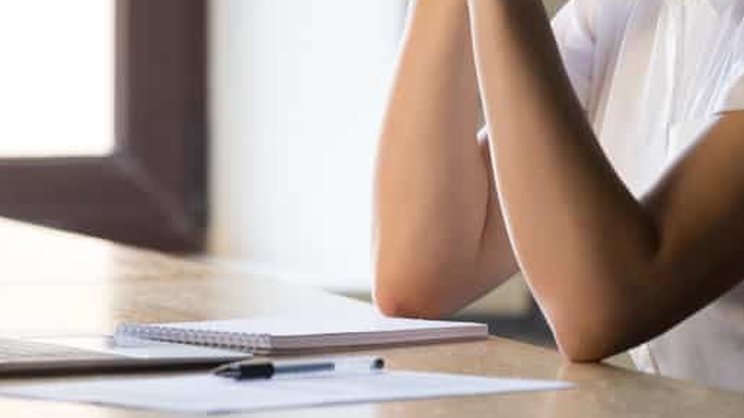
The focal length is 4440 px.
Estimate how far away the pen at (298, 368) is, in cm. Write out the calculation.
Opposite edges: (214, 372), (385, 362)
Real span across the view ≈ 9.2 cm
Span in the image = √((385 − 214)² + (372 − 362)²) = 171 px
Distance from the camera = focal length × real span / span in the image = 4440 × 9.2 / 171 = 238.9 cm
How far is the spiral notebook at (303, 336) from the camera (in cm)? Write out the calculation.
Opposite edges: (125, 336), (488, 329)
Real span across the view ≈ 20.6 cm
Span in the image = √((488 − 125)² + (336 − 329)²) = 363 px
Distance from the camera = focal length × real span / span in the image = 4440 × 20.6 / 363 = 252.0 cm
